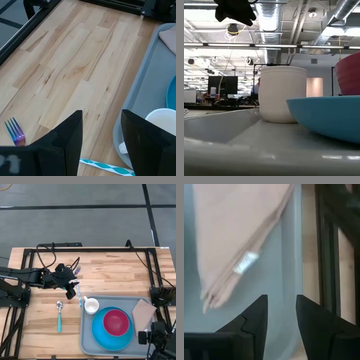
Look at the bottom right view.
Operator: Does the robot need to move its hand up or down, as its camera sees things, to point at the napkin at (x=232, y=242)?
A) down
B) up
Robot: B)
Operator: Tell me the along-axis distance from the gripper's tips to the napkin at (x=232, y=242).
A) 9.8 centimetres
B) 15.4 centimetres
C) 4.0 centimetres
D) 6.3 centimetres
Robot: A)
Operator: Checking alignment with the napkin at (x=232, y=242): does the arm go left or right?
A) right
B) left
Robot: B)
